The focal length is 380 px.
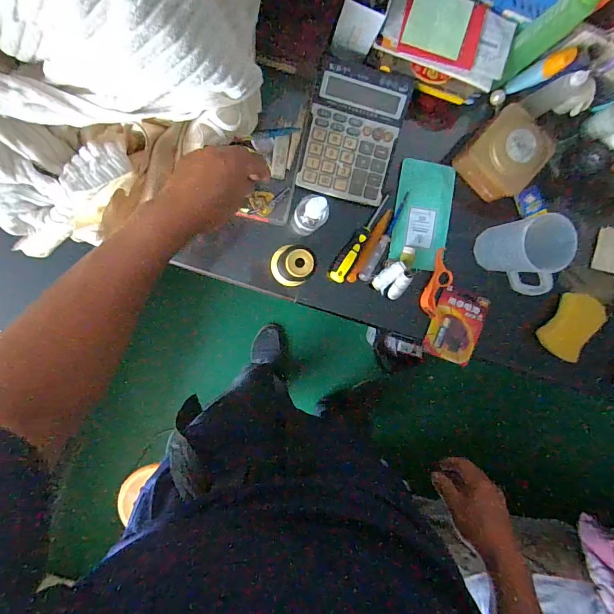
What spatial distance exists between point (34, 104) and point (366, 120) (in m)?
0.40

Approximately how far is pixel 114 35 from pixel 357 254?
0.37 metres

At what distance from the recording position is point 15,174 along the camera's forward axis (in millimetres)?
405

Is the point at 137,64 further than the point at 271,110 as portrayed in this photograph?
No

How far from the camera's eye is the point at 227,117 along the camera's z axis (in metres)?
0.43

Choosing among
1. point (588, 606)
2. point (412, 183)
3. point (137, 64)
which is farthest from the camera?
point (588, 606)

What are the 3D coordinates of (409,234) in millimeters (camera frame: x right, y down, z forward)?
(158, -112, 580)

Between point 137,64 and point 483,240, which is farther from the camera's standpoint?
point 483,240

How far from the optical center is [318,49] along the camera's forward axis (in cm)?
49.7

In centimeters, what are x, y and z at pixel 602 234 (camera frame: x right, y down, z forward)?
(49.5, -12.2, 63.1)

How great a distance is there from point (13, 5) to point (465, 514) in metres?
0.68

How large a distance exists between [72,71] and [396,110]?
1.314 feet

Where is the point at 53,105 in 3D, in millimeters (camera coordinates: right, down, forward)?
(-226, -179, 335)

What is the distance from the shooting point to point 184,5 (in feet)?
0.89

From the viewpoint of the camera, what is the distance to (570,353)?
61.8cm

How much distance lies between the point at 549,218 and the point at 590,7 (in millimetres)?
231

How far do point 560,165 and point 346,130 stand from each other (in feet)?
1.24

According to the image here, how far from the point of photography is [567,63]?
492 millimetres

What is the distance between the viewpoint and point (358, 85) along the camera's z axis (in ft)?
1.72

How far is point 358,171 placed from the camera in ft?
1.81

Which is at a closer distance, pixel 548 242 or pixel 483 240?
pixel 548 242

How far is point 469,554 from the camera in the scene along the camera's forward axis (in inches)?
18.77

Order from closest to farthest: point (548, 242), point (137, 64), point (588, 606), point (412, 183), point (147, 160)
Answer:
1. point (137, 64)
2. point (147, 160)
3. point (548, 242)
4. point (412, 183)
5. point (588, 606)
